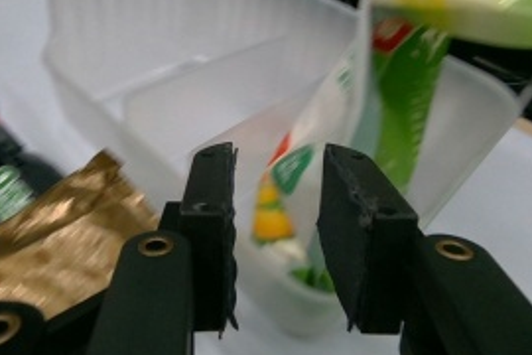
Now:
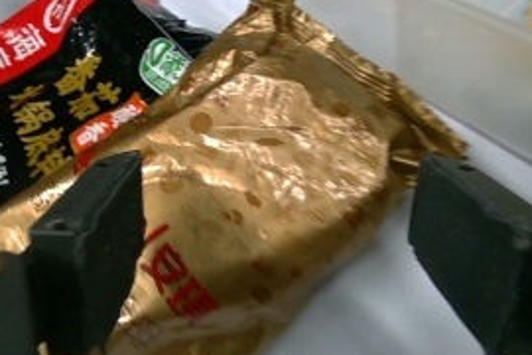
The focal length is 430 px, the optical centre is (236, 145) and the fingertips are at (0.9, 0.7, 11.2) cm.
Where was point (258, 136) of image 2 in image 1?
[83, 270]
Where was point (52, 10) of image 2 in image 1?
out of view
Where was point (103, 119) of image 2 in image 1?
out of view
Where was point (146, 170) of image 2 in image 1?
out of view
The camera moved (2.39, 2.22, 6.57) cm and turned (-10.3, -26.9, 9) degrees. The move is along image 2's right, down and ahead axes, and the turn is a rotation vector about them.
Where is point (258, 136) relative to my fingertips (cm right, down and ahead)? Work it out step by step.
In image 1: (83, 270)
Lens distortion: small
Without the rotation = (83, 270) rotated by (10.3, 26.9, -9) degrees = (306, 190)
Shift in y = 190 - 136 = 54 px
Pixels from centre = 190 - 145 = 45 px
Depth = (focal length · move down - pixels from centre · move ahead) / shift = (430 · 2.22 - 45 · 6.57) / 54 = (954.6 - 295.65) / 54 = 658.95 / 54 = 12.2 cm
Right of the camera = (x - centre x) · depth / focal length = (258 - 236) · 12.2 / 430 = 0.6 cm
Down from the camera = (y - centre y) · depth / focal length = (136 - 145) · 12.2 / 430 = -0.3 cm
Offset = (right, down, depth) - fingertips = (0.6, -0.3, 12.2) - (0.9, 0.7, 11.2) = (-0.3, -1.0, 1.0) cm
Between the fingers? maybe
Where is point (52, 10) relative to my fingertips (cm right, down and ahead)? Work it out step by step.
In image 1: out of view, so can't triangulate
Depth ≈ 22.8 cm
Right of the camera = (x - centre x) · depth / focal length = (52 - 236) · 22.8 / 430 = -9.8 cm
Down from the camera = (y - centre y) · depth / focal length = (10 - 145) · 22.8 / 430 = -7.2 cm
Offset = (right, down, depth) - fingertips = (-9.8, -7.2, 22.8) - (0.9, 0.7, 11.2) = (-10.7, -7.9, 11.6) cm
Between the fingers? no
